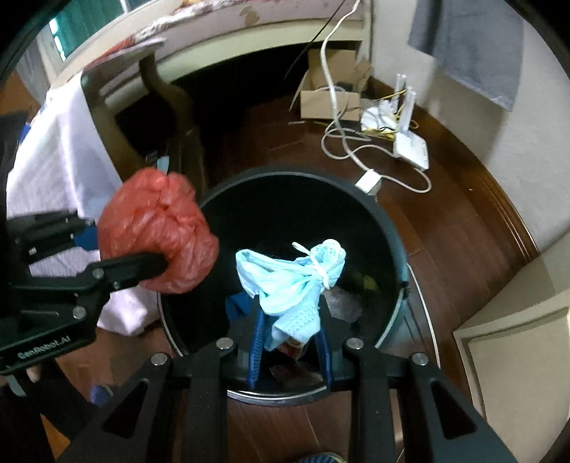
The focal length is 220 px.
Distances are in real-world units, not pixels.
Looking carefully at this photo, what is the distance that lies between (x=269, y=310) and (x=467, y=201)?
65.4 centimetres

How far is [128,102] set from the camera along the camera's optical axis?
462mm

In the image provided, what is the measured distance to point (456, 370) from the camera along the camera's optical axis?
0.295 m

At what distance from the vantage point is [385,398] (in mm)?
48

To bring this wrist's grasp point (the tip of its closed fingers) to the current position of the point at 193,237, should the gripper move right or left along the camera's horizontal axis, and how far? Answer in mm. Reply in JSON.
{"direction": "left", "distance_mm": 57}

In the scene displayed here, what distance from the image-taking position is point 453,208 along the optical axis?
46.1 cm

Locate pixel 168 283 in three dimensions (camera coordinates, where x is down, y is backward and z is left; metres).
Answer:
(0.023, -0.117, 0.072)

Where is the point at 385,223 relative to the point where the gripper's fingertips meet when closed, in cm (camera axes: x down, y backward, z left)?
(-5.8, -6.6, -9.3)

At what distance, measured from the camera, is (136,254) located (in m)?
0.102

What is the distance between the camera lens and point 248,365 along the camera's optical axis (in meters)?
0.071

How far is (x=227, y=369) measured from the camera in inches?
2.70

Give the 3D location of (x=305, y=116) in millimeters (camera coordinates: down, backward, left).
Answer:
(-432, -644, -61)

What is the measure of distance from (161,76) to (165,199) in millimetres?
726

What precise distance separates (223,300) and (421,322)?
1.235ft

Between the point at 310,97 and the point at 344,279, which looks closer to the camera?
the point at 344,279

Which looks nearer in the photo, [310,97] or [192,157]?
[192,157]

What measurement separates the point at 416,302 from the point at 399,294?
0.949 feet

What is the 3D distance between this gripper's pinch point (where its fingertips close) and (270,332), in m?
0.028

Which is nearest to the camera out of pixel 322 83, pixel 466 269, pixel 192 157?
pixel 466 269

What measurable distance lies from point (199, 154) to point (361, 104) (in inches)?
21.97

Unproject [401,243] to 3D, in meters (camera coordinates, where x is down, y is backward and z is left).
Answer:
(-0.002, -0.185, -0.106)

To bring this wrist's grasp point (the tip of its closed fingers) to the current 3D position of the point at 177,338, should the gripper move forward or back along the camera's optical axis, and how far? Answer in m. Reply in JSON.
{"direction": "forward", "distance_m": 0.042}

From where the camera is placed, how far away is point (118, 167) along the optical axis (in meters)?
0.174

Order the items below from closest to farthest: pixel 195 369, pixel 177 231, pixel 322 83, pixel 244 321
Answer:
1. pixel 195 369
2. pixel 244 321
3. pixel 177 231
4. pixel 322 83

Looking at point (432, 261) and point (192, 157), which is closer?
point (432, 261)

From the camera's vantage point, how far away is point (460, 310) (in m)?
0.353

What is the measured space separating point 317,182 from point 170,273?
0.586 ft
